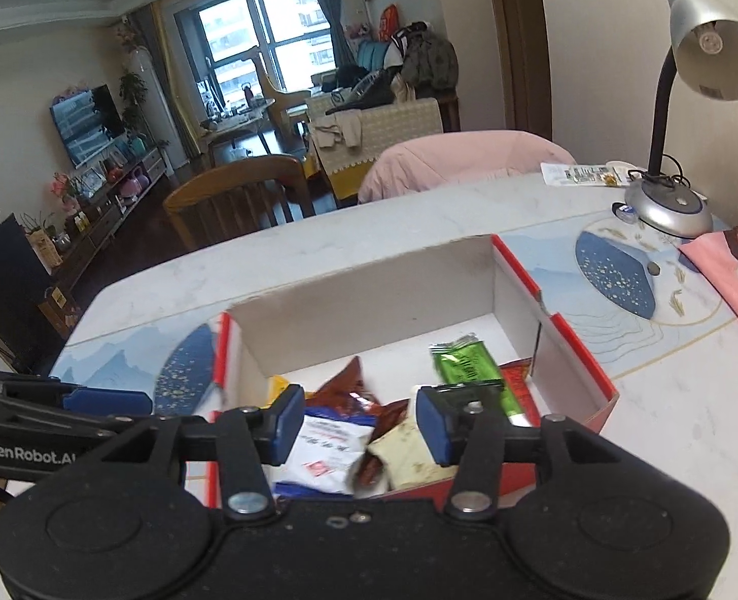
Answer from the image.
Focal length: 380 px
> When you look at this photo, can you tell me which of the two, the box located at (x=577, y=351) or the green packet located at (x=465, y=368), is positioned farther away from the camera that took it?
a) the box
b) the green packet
b)
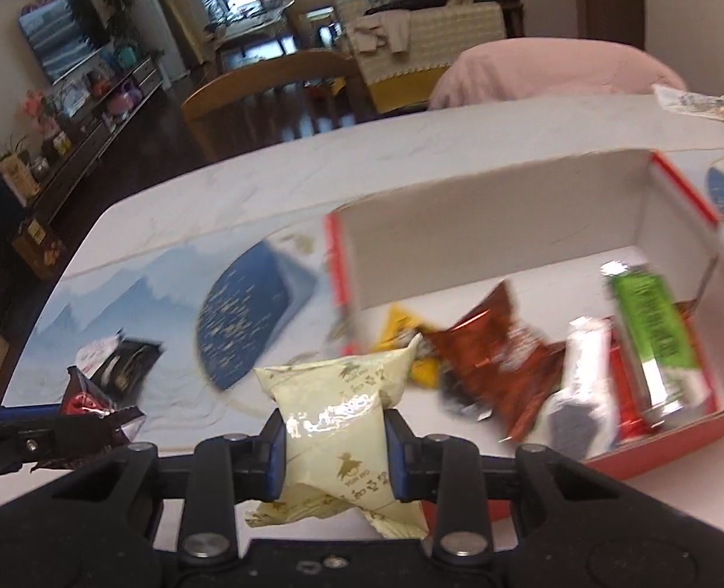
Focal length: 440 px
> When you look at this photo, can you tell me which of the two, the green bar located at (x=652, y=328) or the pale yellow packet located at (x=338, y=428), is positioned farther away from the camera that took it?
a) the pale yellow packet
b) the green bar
b)
